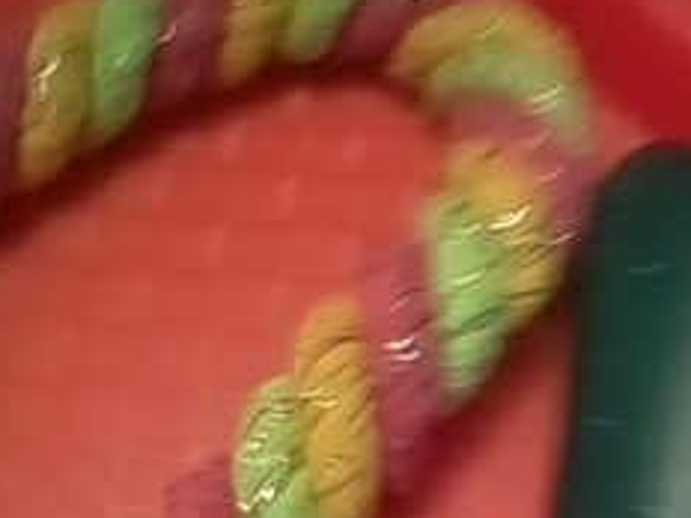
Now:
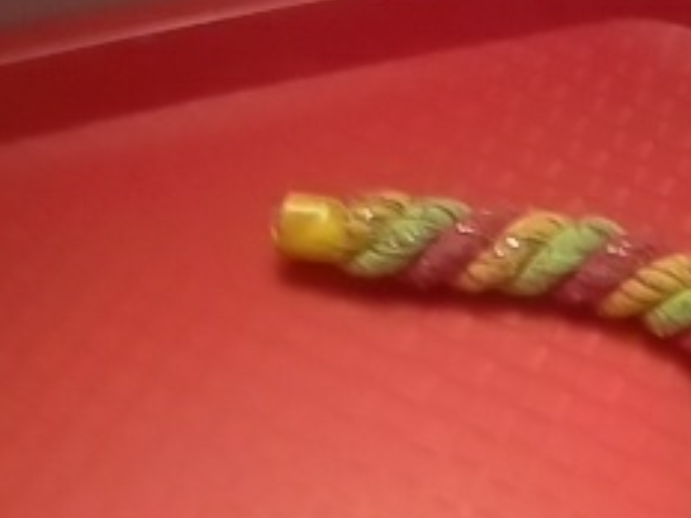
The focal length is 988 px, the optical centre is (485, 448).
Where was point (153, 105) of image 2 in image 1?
out of view
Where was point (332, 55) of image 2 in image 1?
out of view
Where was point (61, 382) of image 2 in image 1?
out of view
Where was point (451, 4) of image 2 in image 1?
out of view
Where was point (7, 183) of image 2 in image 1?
out of view
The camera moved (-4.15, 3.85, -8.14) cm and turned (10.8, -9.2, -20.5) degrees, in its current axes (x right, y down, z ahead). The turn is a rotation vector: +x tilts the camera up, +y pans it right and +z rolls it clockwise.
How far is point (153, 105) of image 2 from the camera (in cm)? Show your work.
In image 1: out of view, so can't triangulate
Depth ≈ 22.1 cm
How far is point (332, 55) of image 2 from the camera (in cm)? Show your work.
In image 1: out of view, so can't triangulate
Depth ≈ 23.1 cm
